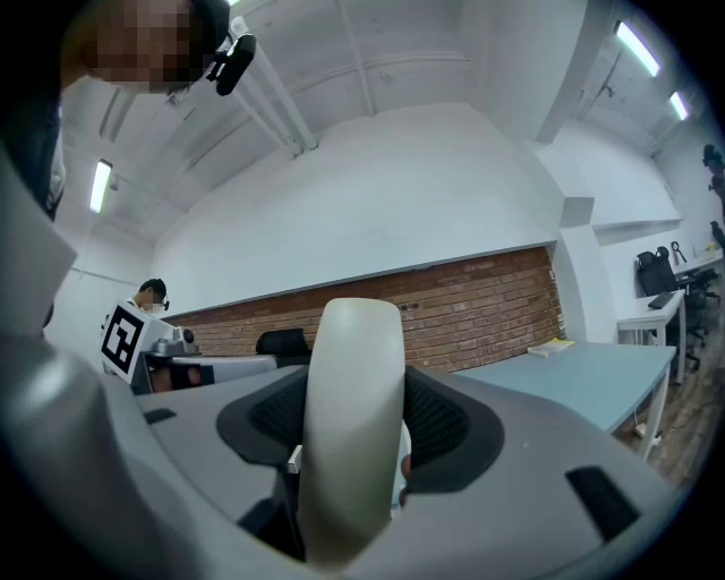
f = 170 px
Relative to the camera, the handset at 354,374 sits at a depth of 3.0 inches.
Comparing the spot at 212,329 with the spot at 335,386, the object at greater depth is the spot at 212,329.
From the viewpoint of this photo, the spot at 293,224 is 47.6 inches away.
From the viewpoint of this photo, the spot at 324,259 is 43.0 inches away.
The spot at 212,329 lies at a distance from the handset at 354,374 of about 85.2 inches.
